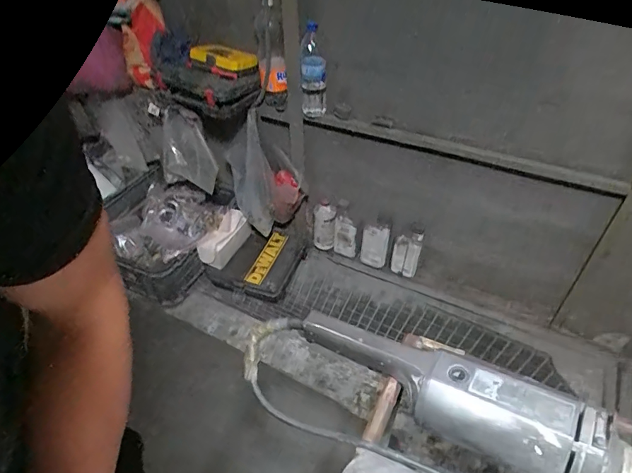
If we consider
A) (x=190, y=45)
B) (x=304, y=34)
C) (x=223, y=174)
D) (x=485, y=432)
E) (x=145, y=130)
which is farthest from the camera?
(x=223, y=174)

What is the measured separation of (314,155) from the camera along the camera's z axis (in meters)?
1.358

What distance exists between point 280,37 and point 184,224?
0.658 meters

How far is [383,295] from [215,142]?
2.537 ft

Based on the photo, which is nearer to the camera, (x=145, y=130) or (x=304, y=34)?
(x=304, y=34)

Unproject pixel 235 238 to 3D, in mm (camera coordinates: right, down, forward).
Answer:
(-275, 6, 1500)

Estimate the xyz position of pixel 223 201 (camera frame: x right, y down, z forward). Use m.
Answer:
(-0.336, -0.127, 1.583)

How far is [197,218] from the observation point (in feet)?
4.706

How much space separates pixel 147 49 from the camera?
1.231 metres

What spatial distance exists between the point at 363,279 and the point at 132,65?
1.011 meters

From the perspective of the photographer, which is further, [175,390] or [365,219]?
[365,219]

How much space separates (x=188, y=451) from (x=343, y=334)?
2.730 feet

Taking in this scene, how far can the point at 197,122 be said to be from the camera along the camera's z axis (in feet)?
4.289

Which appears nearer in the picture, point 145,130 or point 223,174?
point 145,130

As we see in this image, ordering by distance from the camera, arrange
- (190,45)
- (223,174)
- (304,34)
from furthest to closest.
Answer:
(223,174)
(190,45)
(304,34)

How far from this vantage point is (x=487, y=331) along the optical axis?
1371 mm

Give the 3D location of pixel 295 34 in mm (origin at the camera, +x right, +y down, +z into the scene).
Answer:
(-52, -522, 1127)

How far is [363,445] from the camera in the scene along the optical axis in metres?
0.474

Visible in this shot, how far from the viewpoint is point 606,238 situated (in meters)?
1.212

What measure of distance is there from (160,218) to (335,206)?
0.574 metres

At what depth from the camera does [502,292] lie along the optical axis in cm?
147.0

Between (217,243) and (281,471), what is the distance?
690 mm

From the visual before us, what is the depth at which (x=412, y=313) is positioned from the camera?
1454 millimetres
